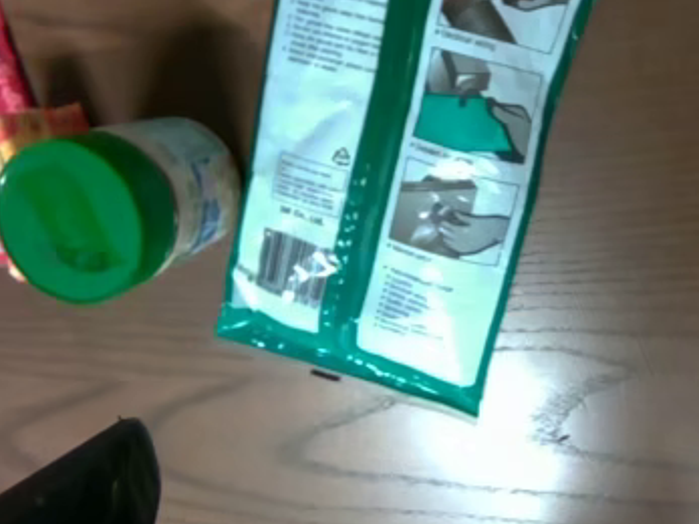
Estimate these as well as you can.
How far back from the lens is the green lid at 83,190? A rough figure will do. Close to 24cm.
Verify: width of the green lid at 83,190 > 5cm? Reply YES or NO. YES
